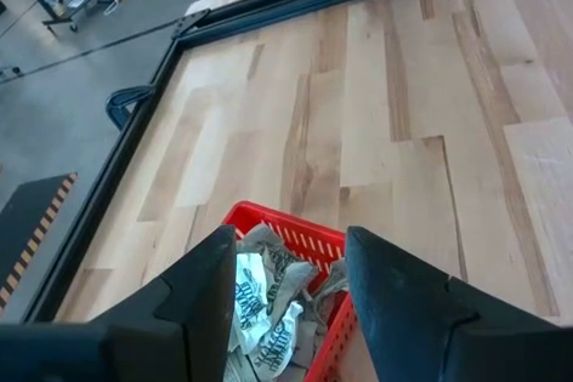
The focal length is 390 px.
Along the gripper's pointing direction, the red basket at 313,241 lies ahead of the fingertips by 13.6 cm.
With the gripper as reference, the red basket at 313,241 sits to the right.
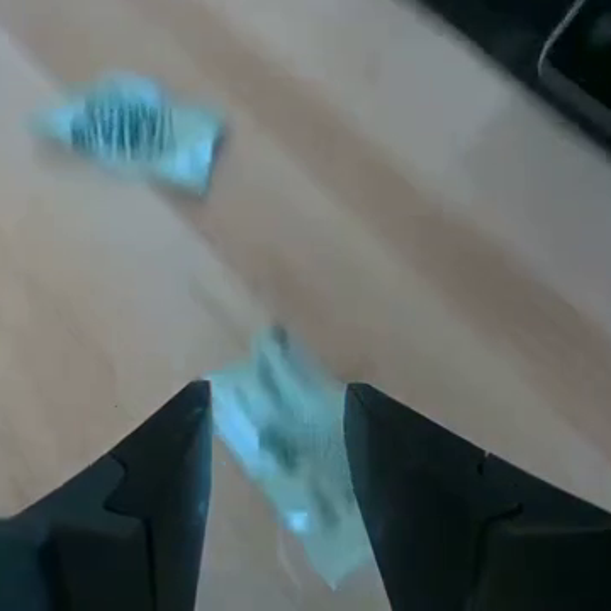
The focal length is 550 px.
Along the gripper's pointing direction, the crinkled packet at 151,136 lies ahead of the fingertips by 8.5 cm.
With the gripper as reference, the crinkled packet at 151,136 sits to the left.
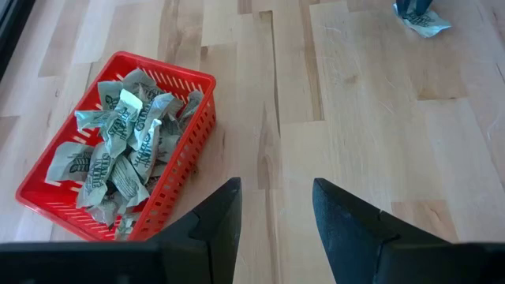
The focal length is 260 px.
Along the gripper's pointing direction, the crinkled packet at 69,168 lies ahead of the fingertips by 9.3 cm.
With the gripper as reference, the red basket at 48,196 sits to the left.
